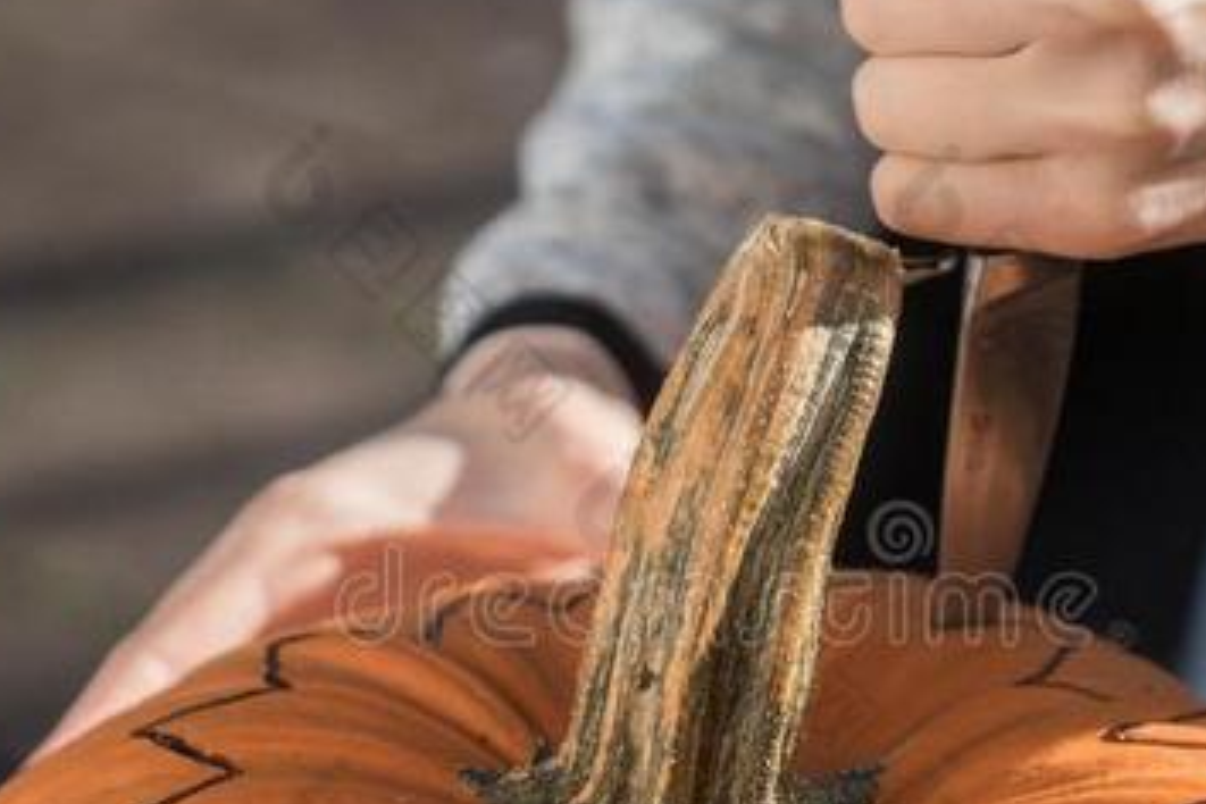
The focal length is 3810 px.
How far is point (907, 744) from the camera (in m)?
0.66
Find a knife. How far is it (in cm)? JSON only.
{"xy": [1003, 400], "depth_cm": 66.1}
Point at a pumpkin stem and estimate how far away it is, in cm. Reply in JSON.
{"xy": [723, 601], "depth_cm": 61.7}
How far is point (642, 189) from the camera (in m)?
0.94
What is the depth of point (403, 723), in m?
0.65
